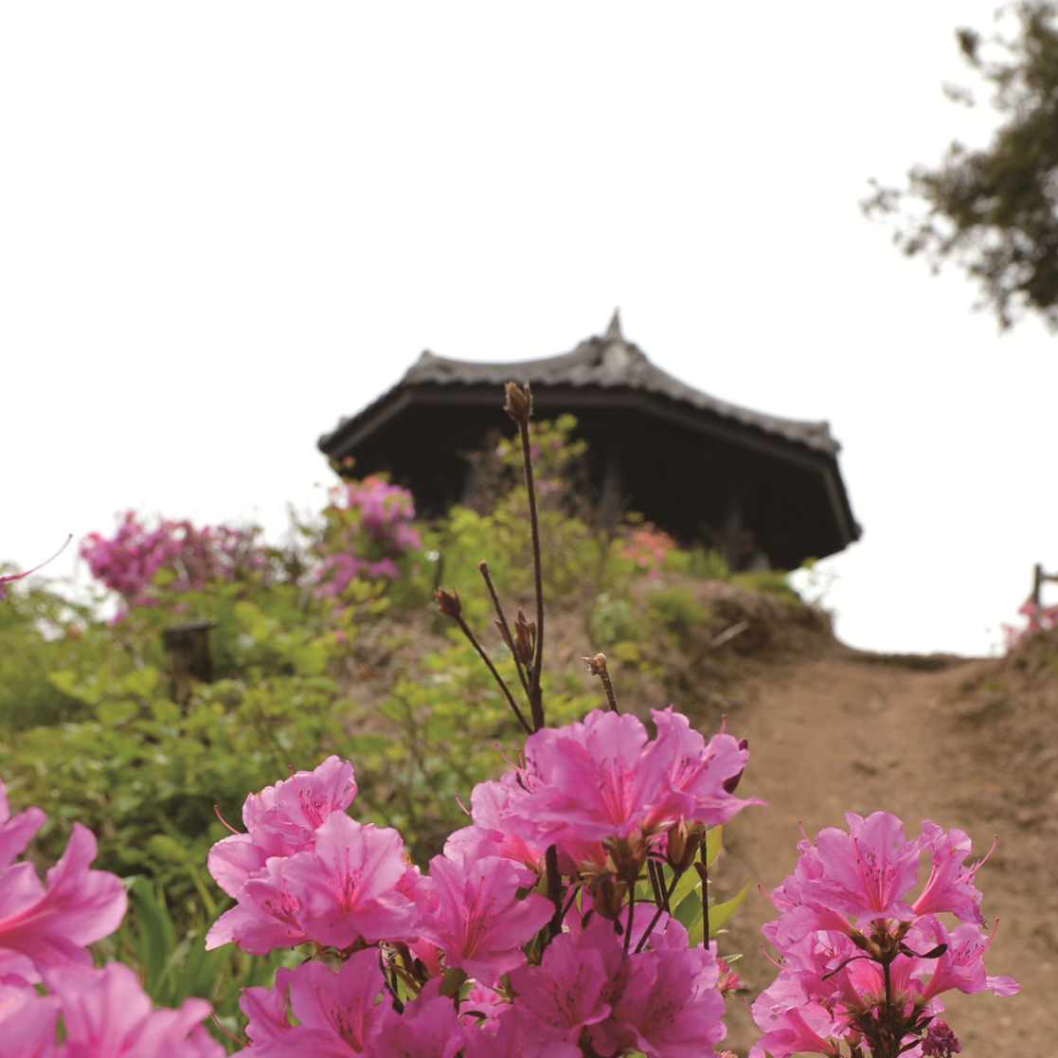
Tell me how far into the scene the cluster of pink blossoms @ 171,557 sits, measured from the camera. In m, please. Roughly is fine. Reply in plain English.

The camera depth at the cluster of pink blossoms @ 171,557 is 4.0 meters.

